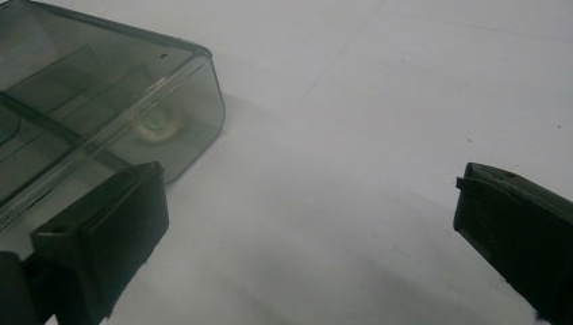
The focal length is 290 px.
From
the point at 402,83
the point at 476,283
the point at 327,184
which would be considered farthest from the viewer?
the point at 402,83

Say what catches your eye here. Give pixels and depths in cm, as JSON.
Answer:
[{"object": "box wall", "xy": [102, 102], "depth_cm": 19.5}]

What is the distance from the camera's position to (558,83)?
179 millimetres

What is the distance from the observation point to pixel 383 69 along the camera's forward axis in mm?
199

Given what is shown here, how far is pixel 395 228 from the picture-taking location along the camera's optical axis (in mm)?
127

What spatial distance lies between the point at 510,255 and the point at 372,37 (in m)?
0.195

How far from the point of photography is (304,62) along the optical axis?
0.690ft

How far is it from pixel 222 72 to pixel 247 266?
0.143 m

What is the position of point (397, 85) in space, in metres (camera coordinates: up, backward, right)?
(0.049, -0.187, 0.072)

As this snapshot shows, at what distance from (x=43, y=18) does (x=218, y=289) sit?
0.224 metres

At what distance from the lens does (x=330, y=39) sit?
22.8 centimetres

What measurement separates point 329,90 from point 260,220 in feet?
0.327

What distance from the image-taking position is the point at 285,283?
116 millimetres

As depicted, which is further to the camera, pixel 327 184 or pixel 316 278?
pixel 327 184

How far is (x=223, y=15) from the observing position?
0.269m

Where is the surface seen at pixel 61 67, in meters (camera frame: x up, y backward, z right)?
(0.072, -0.222, -0.171)

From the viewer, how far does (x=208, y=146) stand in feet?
0.542

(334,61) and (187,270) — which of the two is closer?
(187,270)
